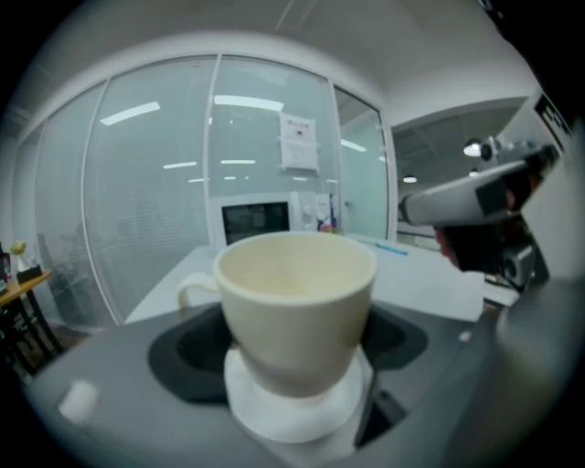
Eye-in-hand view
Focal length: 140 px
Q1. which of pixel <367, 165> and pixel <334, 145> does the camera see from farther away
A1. pixel <367, 165>

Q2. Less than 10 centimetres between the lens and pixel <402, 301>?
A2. no

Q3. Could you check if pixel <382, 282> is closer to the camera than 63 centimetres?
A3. yes

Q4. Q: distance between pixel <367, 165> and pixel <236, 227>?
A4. 193 centimetres

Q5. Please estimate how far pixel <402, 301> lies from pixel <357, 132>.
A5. 222 centimetres

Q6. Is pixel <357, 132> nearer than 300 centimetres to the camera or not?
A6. yes

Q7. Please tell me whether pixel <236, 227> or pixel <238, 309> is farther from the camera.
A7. pixel <236, 227>

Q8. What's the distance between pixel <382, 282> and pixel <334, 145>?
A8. 121 centimetres

